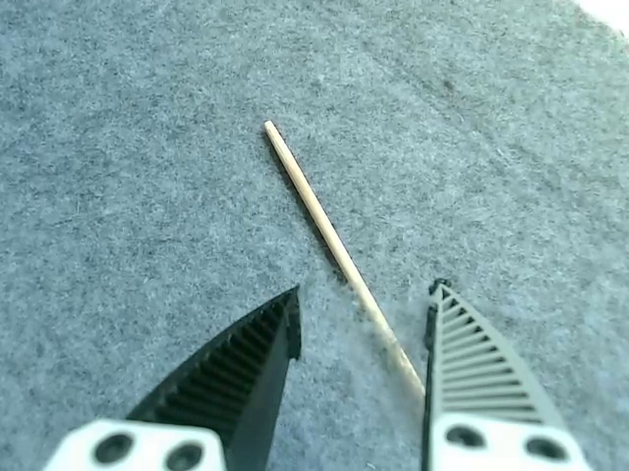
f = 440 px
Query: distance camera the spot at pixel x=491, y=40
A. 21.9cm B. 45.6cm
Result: A
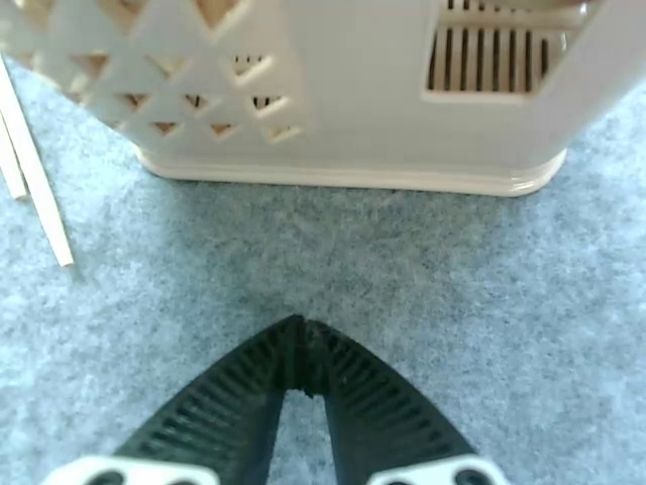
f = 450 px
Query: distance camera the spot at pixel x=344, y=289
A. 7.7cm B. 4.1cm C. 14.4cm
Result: C
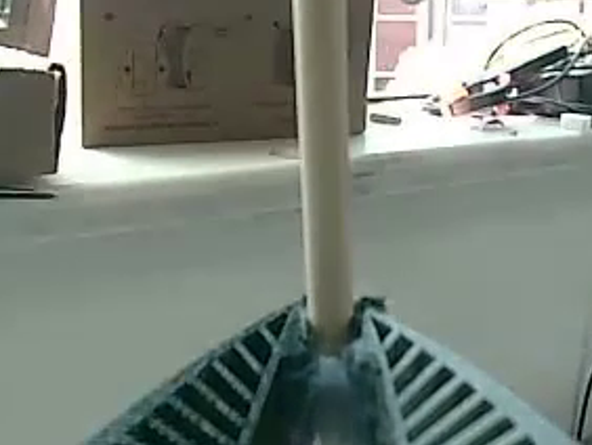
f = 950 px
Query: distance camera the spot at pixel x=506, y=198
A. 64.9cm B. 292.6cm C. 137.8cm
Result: A
